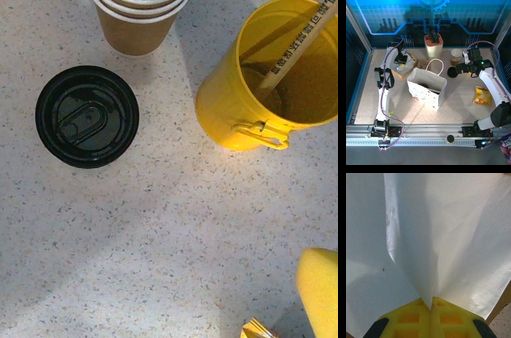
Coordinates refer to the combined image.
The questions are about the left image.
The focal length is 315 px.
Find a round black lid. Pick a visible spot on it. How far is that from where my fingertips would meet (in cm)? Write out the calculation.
Where the fingertips would meet: at (141, 265), depth ≈ 9.3 cm
Round black lid: at (88, 115), depth ≈ 28.9 cm
Forward = object depth − fingertip depth = 28.9 − 9.3 = 19.6 cm
Right of the fingertips ≈ -4.5 cm
Down from the fingertips ≈ -6.5 cm
Distance = √(forward² + right² + down²) = √(19.6² + (-4.5)² + (-6.5)²) = 21.1 cm
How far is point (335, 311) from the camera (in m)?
0.077
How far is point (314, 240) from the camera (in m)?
0.308
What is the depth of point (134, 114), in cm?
28.0
